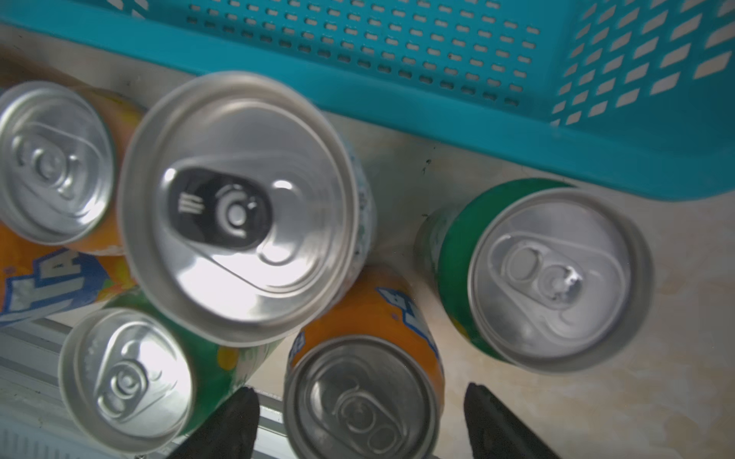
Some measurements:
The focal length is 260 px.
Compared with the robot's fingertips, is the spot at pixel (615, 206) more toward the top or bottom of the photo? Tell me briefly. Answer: The spot at pixel (615, 206) is nearer the top of the photo than the robot's fingertips.
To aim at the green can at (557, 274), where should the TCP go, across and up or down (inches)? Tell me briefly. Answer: Move the gripper 2.3 inches to the right and 1.7 inches up.
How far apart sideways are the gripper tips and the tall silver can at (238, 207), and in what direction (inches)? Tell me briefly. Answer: About 1.1 inches to the left, I think.
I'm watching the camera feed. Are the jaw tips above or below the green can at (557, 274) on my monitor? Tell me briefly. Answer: The jaw tips appear below the green can at (557, 274) in the photo.
